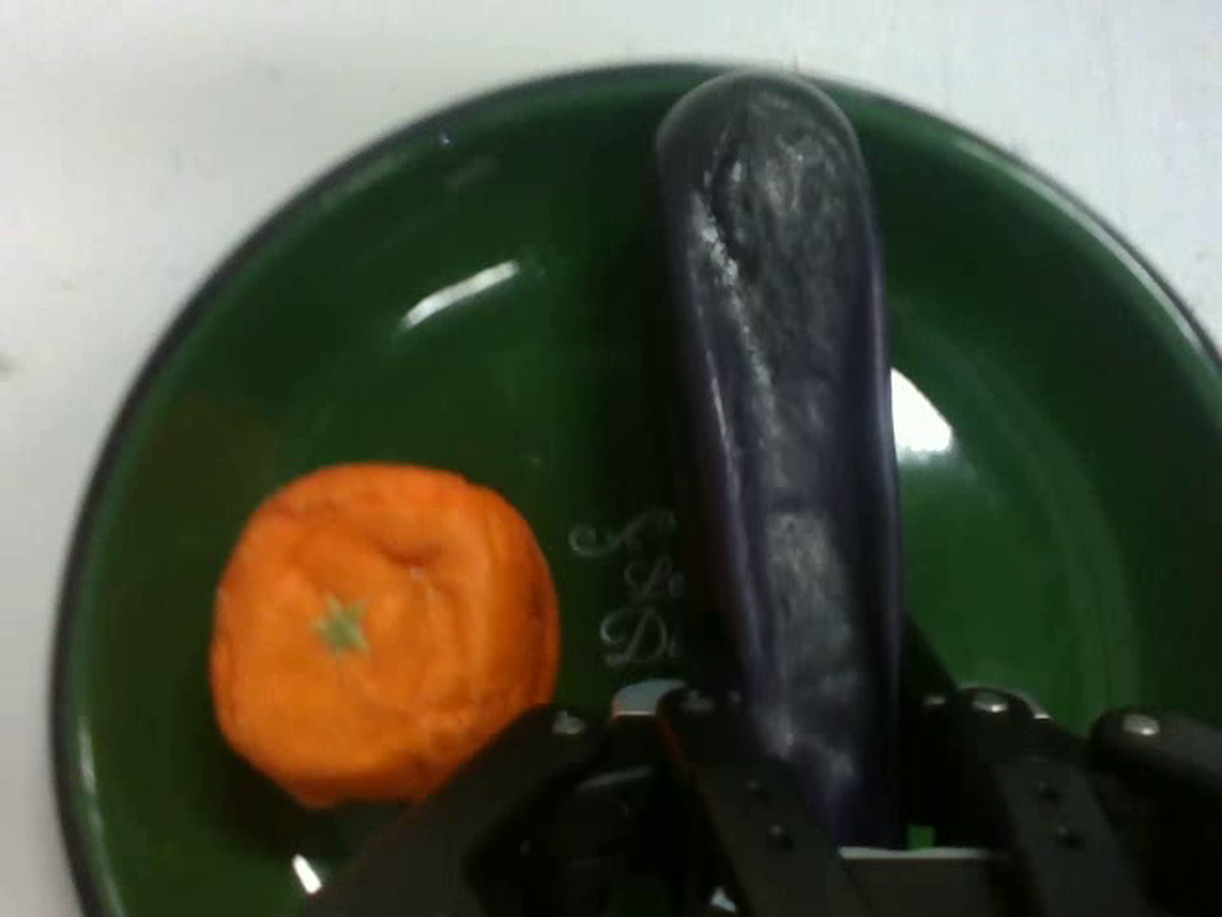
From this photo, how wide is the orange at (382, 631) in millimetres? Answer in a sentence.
The real width of the orange at (382, 631) is roughly 57 mm.
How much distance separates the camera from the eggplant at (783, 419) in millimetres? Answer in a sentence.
The z-distance from the camera to the eggplant at (783, 419) is 165 mm.
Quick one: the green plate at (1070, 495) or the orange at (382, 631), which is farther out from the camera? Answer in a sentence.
Of the orange at (382, 631) and the green plate at (1070, 495), the one farther from the camera is the green plate.
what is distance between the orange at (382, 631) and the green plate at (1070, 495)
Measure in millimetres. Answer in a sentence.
The vector from the orange at (382, 631) to the green plate at (1070, 495) has a length of 142 mm.
